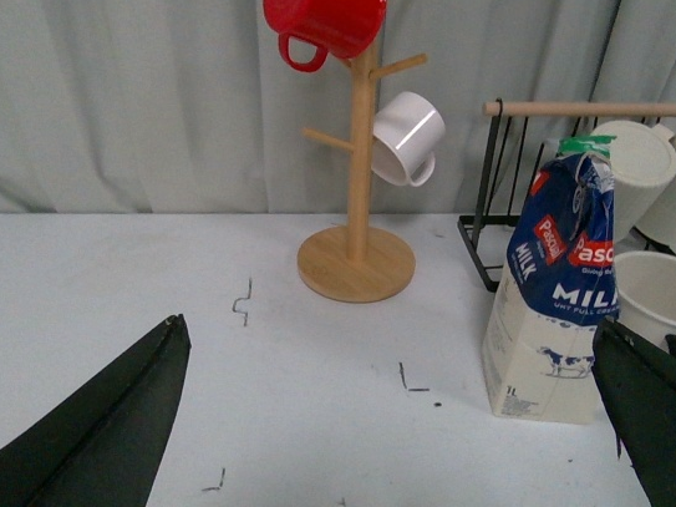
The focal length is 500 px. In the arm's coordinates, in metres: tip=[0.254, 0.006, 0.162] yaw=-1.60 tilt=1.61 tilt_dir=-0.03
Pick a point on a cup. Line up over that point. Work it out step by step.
Cup: at (675, 299)
Where the gripper would land: below the image
Offset right in the image ≈ 0.289 m
Offset up in the image ≈ 0.260 m
Image right, in the arm's axes = (cos(yaw), sin(yaw)) = (cos(-1.60), sin(-1.60)) = (-0.029, -1.000)
Image up, in the arm's axes = (-sin(yaw), cos(yaw)) = (1.000, -0.029)
Move = offset right × image right + offset up × image up = 0.289 × (-0.029, -1.000) + 0.260 × (1.000, -0.029) = (0.252, -0.297) m
Target = tip + move = (0.254, 0.006) + (0.252, -0.297) = (0.506, -0.291) m
Distance to move = √(0.252² + (-0.297)²) = 0.390 m
Lined up before moving (within 0.02 m)? 0.390 ≥ 0.02, so no
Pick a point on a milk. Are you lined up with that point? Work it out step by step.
Milk: at (557, 297)
Where the gripper would land: below the image
Offset right in the image ≈ 0.132 m
Offset up in the image ≈ 0.168 m
Image right, in the arm's axes = (cos(yaw), sin(yaw)) = (cos(-1.60), sin(-1.60)) = (-0.029, -1.000)
Image up, in the arm's axes = (-sin(yaw), cos(yaw)) = (1.000, -0.029)
Move = offset right × image right + offset up × image up = 0.132 × (-0.029, -1.000) + 0.168 × (1.000, -0.029) = (0.164, -0.137) m
Target = tip + move = (0.254, 0.006) + (0.164, -0.137) = (0.418, -0.131) m
Distance to move = √(0.164² + (-0.137)²) = 0.214 m
Lined up (within 0.02 m)? 0.214 ≥ 0.02, so no
